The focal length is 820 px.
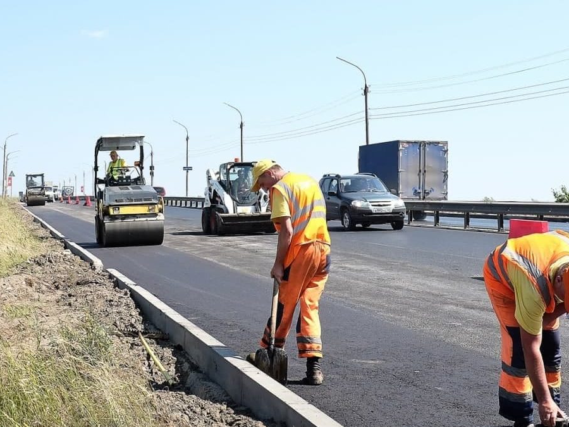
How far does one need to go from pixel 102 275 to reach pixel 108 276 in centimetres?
24

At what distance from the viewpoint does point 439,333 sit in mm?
8291

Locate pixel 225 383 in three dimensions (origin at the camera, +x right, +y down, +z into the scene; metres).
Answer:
(-0.45, 1.30, 6.36)

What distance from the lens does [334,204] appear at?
26483mm

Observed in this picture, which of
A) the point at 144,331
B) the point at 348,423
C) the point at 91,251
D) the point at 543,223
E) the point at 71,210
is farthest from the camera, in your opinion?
the point at 71,210

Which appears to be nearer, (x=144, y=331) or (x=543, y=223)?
(x=543, y=223)

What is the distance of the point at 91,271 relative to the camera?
14130 mm

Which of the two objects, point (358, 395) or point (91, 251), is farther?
point (91, 251)

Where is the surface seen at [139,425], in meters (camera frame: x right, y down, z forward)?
(-0.85, 1.25, 4.91)

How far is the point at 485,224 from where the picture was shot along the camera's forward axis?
104 feet

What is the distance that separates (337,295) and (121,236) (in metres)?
10.1

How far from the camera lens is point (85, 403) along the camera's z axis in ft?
17.3

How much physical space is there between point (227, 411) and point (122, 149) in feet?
51.1

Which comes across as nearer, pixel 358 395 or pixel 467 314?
pixel 358 395

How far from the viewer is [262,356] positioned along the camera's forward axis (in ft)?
20.7

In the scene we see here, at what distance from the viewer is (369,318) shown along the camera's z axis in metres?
9.30

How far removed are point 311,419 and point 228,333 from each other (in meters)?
3.82

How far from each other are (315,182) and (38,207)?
2421 inches

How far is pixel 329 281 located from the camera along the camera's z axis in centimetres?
1296

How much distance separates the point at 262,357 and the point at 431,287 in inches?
236

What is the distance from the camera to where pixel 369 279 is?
1308 cm

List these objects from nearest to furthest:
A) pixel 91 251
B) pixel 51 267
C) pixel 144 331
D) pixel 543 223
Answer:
pixel 543 223
pixel 144 331
pixel 51 267
pixel 91 251

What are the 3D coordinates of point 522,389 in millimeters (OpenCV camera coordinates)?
(1269, 938, 4329)
